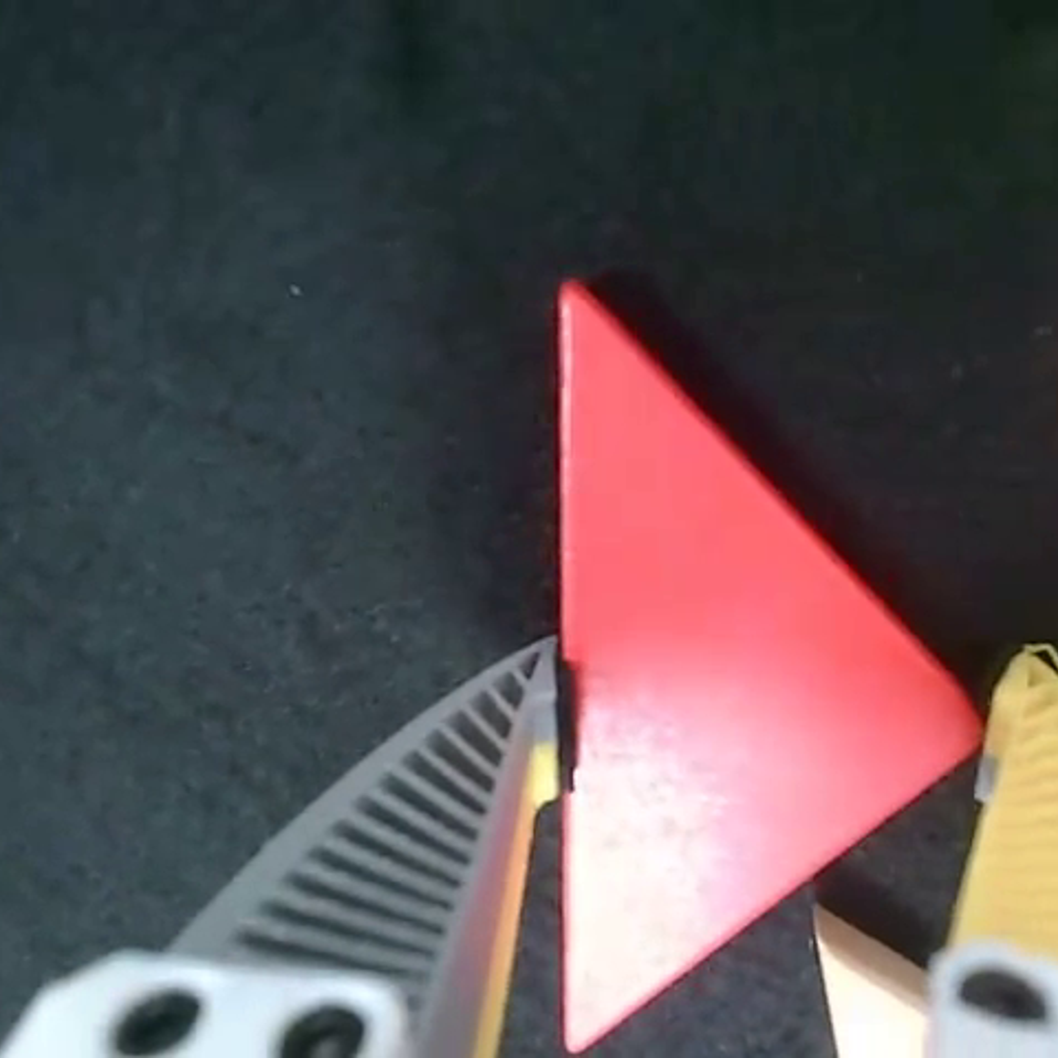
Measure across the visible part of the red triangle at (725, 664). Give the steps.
Actual span ≈ 4.2 cm
Edge pixels: (572, 666), (936, 662)
Span in the image = √((936 - 572)² + (666 - 662)²) = 364 px
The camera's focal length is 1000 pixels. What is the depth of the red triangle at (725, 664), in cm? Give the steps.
Distance from the camera = focal length · actual span / span in the image = 1000 · 4.2 / 364 = 11.5 cm
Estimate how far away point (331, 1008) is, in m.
0.07
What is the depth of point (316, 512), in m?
0.12
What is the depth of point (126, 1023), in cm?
7.0
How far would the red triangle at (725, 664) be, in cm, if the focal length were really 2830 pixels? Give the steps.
Distance from the camera = focal length · actual span / span in the image = 2830 · 4.2 / 364 = 32.7 cm
